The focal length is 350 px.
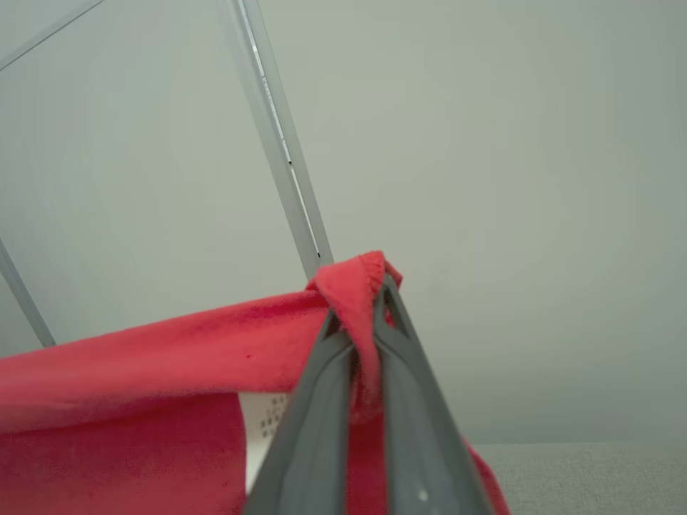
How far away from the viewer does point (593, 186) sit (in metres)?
0.574

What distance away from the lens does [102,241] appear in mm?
879

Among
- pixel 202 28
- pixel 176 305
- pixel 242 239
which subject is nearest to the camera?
pixel 202 28

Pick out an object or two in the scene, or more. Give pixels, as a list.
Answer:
- garment [111, 387]

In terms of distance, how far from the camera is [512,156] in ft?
1.954

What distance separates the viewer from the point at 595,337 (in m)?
0.649

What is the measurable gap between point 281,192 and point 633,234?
0.643 metres

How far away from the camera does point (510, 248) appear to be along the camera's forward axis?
2.115 feet

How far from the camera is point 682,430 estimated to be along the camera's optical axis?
2.132 ft

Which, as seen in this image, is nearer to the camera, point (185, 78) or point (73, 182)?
point (185, 78)

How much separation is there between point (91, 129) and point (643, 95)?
1.041 meters

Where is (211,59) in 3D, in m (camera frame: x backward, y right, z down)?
(-0.652, -0.244, -0.366)

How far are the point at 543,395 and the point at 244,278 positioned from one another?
27.37 inches

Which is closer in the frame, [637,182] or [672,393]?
[637,182]

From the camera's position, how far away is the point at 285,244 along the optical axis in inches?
30.41

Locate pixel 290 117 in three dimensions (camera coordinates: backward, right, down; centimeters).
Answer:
(-66.8, -10.0, -26.4)

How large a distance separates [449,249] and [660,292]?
369mm

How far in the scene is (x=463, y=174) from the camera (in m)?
0.629
